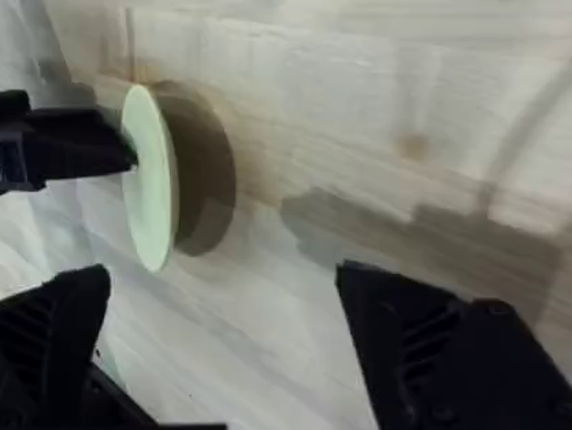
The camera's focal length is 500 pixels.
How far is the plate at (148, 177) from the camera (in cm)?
30.9
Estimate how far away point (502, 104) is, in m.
0.180
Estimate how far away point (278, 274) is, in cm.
28.5
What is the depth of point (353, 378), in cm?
26.5
